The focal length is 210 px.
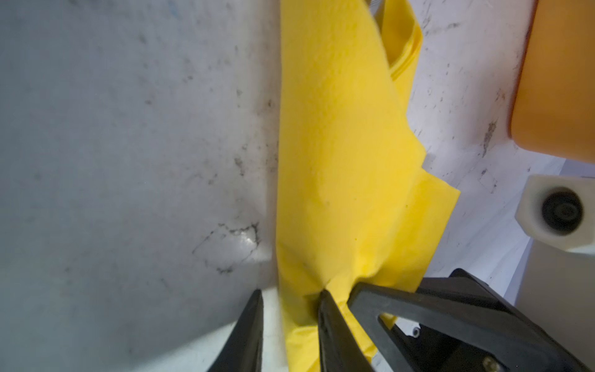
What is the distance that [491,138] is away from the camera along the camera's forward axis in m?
0.176

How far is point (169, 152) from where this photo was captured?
0.206ft

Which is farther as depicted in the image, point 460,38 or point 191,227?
point 460,38

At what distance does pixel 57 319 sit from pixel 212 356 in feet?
0.189

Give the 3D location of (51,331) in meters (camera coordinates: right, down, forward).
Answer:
(-0.070, 0.041, 0.061)

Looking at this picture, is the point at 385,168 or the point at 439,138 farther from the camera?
the point at 439,138

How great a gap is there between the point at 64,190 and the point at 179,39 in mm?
47

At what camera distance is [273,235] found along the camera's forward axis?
91 mm

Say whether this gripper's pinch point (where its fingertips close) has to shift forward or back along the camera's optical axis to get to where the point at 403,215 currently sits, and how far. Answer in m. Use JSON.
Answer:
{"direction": "forward", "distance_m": 0.021}

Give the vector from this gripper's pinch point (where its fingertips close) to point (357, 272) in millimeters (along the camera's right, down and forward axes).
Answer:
(36, -6, 17)

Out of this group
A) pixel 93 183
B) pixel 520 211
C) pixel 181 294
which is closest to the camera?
pixel 93 183

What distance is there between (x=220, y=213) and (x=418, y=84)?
115mm

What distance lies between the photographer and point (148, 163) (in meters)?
0.061

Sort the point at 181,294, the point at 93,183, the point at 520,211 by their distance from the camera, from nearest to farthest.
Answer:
the point at 93,183, the point at 181,294, the point at 520,211

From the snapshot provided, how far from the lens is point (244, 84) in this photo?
0.223 ft

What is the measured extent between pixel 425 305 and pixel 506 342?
0.031 metres

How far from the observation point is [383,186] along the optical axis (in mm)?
95

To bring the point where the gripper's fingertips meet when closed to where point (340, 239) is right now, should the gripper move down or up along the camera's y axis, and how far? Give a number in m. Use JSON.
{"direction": "up", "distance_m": 0.028}

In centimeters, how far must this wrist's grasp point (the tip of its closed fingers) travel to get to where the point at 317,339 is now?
2.9

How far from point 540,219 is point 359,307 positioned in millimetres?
101

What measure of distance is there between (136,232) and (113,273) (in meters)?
0.014

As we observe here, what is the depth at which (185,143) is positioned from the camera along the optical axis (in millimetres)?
64

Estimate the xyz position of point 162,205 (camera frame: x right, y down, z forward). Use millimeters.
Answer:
(-41, 7, 66)

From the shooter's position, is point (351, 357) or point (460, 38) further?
point (460, 38)

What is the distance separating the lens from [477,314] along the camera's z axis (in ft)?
0.330

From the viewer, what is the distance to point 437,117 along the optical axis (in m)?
0.127

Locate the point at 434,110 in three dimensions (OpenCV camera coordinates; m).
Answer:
(0.084, -0.040, 0.123)
